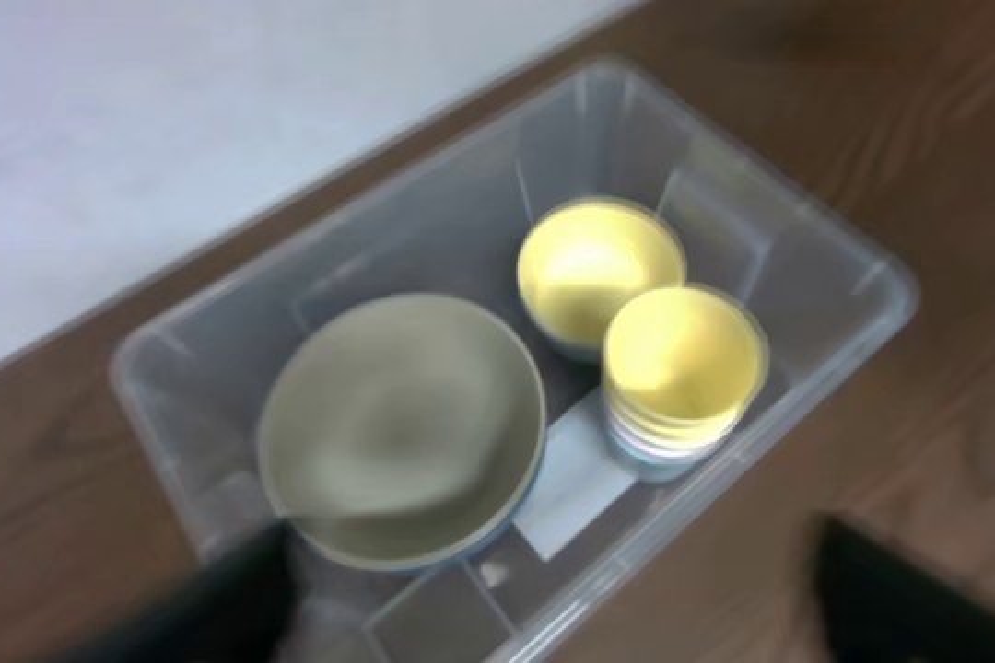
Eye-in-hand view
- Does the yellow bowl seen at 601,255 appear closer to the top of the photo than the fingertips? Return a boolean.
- True.
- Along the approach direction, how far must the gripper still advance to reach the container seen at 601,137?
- Something like 42.5 centimetres.
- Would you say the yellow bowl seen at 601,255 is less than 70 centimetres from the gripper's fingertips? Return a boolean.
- true
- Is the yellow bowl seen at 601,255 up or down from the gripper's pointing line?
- Move the gripper down.
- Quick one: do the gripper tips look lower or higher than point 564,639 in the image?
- The gripper tips are higher in the image.
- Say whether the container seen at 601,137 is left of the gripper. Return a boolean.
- false
